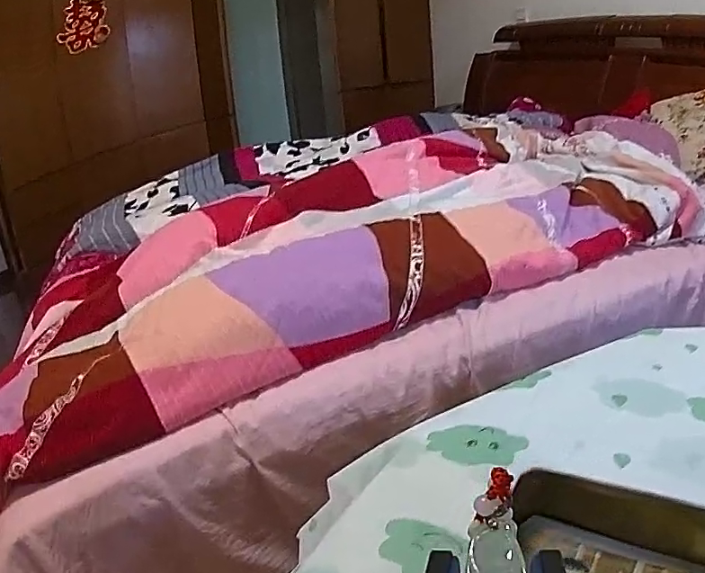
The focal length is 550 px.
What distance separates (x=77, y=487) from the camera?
2.055ft

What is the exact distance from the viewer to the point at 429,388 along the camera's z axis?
2.533 feet

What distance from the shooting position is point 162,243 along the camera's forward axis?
39.69 inches

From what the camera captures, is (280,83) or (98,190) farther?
(280,83)

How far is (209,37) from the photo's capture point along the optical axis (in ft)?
8.90

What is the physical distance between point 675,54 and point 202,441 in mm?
1905

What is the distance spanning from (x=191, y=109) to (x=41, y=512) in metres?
2.73

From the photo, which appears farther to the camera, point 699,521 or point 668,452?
point 668,452

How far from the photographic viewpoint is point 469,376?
793 mm

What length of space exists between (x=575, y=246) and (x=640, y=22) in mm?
1393

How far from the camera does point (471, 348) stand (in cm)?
81.0

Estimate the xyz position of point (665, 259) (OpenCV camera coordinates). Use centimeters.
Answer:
(62.4, -8.1, 100.1)

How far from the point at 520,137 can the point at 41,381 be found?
1.38m

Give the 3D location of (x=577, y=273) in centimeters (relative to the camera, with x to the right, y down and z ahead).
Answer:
(40.3, -3.3, 94.9)

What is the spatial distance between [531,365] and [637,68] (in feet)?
5.06

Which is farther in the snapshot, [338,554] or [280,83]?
[280,83]

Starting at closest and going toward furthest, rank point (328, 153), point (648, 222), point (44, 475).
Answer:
point (44, 475)
point (648, 222)
point (328, 153)

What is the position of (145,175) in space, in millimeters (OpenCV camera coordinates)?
(-1181, -665, 2946)

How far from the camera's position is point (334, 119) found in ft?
10.59

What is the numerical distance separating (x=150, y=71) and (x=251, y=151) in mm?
1271

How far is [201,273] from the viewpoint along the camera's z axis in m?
0.85

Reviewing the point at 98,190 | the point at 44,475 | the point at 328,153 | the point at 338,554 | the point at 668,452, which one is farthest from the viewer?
the point at 98,190

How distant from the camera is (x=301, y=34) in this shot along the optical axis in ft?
11.22
